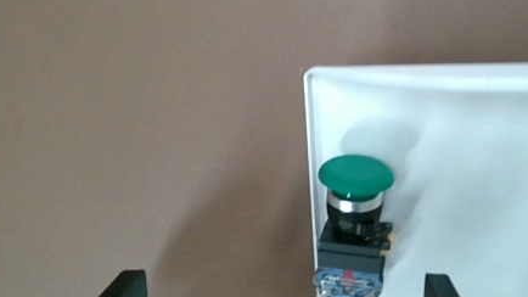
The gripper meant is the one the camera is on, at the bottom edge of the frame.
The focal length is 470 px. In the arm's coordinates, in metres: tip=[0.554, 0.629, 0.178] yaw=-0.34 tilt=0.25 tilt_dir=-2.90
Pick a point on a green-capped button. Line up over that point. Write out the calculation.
Green-capped button: at (357, 178)
Where the gripper would land: (329, 197)
Gap right in the picture ≈ 0.013 m
Gap up in the picture ≈ 0.009 m
Picture right, in the arm's axes = (cos(yaw), sin(yaw)) = (cos(-0.34), sin(-0.34)) = (0.943, -0.333)
Picture up, in the arm's axes = (-sin(yaw), cos(yaw)) = (0.333, 0.943)
Move = gap right × picture right + gap up × picture up = 0.013 × (0.943, -0.333) + 0.009 × (0.333, 0.943) = (0.015, 0.004) m
New position = tip + move = (0.554, 0.629) + (0.015, 0.004) = (0.569, 0.633) m
Length of the move = √(0.015² + 0.004²) = 0.016 m
Lined up before moving (within 0.02 m)? 0.016 < 0.02, so yes
